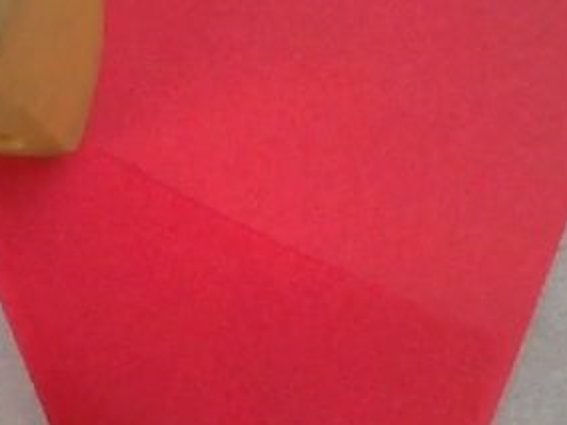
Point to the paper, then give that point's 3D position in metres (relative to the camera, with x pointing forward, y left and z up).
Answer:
[338, 208], at (0.125, -0.008, 0.000)

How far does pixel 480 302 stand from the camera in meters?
0.126

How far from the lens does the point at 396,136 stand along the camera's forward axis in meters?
0.128

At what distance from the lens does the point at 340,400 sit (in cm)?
12.0

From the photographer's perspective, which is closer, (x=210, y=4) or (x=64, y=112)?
(x=64, y=112)

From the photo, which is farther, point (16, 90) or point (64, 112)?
point (64, 112)

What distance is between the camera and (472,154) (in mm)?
130

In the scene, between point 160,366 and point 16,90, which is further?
point 160,366

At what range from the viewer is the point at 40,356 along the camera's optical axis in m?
0.116

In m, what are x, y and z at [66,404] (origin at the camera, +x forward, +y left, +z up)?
(0.115, 0.033, -0.029)

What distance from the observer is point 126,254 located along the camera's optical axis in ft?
0.392

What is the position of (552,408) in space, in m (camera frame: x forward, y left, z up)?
(0.125, -0.041, -0.030)

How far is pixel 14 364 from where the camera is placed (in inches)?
4.58

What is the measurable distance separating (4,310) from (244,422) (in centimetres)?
4.1

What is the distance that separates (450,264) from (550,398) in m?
0.026

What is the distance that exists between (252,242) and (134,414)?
0.032 metres

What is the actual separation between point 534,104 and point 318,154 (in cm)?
3.6

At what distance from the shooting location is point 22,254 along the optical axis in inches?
4.63
